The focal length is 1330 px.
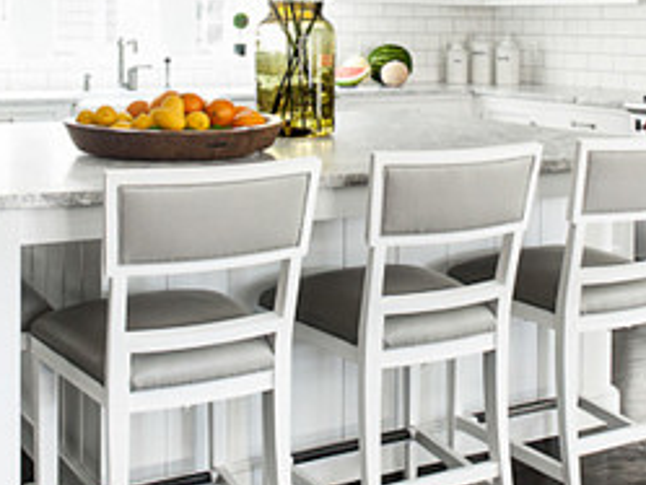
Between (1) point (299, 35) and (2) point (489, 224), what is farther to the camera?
(1) point (299, 35)

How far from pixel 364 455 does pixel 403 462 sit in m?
0.79

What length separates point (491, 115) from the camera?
7.42m

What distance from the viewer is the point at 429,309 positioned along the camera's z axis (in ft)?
9.91

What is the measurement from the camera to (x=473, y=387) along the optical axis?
12.6 ft

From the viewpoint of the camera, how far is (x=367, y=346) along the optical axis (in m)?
2.98

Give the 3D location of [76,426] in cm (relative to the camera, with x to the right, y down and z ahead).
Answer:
(-62, 47, 342)

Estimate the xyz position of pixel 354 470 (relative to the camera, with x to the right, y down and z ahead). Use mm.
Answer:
(86, 622, 3636)

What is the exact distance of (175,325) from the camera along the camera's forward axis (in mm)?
2808

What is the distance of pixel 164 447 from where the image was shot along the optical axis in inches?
131

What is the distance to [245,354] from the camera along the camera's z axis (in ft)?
9.28

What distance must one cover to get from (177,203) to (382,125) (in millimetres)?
1836

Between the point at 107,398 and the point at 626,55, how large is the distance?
16.6ft

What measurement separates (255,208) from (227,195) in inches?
3.2

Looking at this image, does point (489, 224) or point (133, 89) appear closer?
point (489, 224)

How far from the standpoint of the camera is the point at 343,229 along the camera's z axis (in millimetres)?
3589

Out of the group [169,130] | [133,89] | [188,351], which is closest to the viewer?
[188,351]

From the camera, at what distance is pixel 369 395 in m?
2.98

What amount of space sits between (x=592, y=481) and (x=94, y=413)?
141 cm

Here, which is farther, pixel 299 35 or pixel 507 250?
pixel 299 35

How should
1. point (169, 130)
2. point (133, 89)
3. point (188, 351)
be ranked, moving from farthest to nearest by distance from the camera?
1. point (133, 89)
2. point (169, 130)
3. point (188, 351)

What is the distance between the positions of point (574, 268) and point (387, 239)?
0.60 meters

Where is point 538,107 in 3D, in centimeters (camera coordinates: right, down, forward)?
(113, -71, 693)
